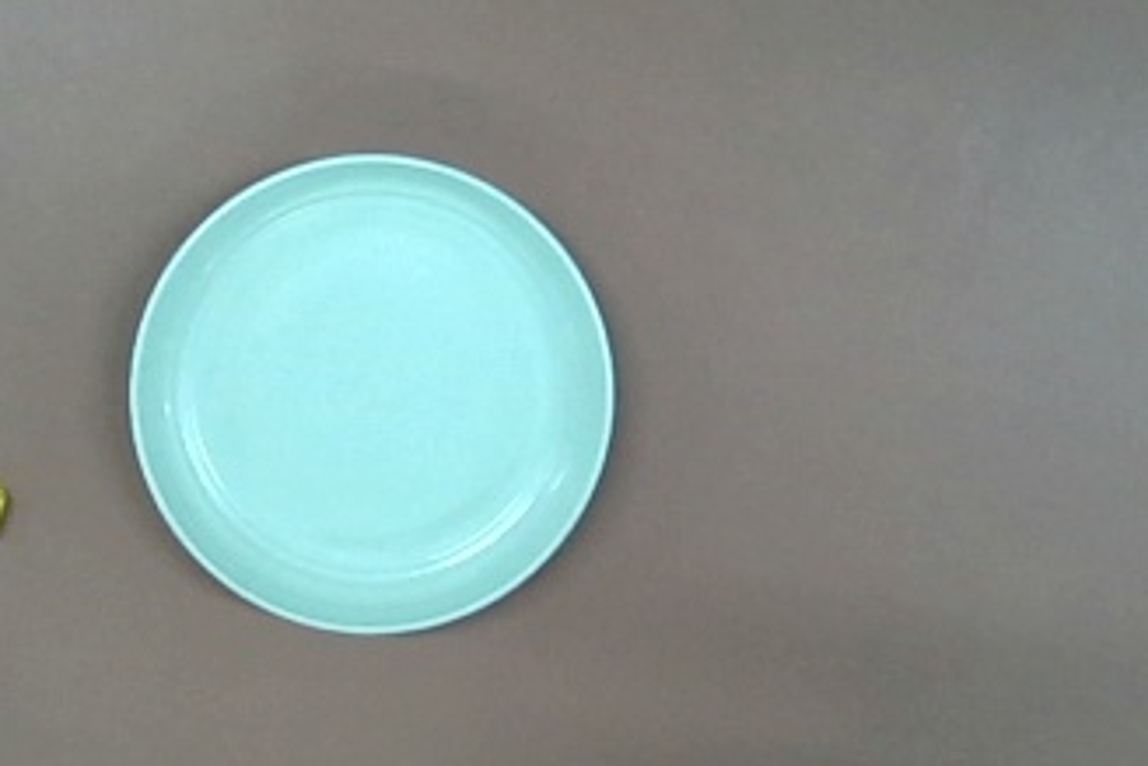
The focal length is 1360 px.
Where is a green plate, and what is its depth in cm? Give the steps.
Location: (372, 393)
Endpoints: (131, 395), (614, 395)
Apparent size = 614 - 131 = 483 px
True size ~ 19.9 cm
Distance from the camera = focal length * true size / apparent size = 1360 * 19.9 / 483 = 56.0 cm
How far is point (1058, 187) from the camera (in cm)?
58.0
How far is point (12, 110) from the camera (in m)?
0.56
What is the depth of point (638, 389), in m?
0.58
